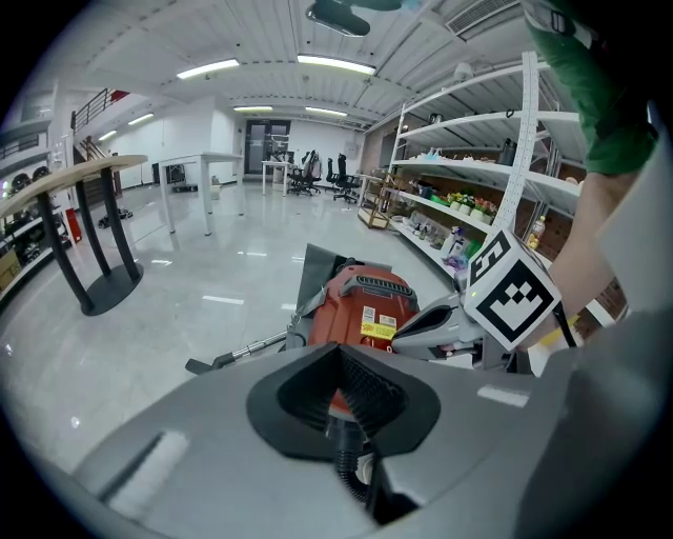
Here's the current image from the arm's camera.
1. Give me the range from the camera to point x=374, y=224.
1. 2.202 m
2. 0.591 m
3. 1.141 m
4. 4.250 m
1
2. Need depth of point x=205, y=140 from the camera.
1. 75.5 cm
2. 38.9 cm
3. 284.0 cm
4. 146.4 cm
3
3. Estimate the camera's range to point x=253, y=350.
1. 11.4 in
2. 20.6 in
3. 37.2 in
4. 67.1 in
2
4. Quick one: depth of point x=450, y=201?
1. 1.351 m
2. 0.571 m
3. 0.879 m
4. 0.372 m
1
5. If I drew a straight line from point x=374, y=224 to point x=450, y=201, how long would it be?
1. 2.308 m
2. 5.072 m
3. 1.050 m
3
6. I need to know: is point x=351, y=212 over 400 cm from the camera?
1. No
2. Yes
1
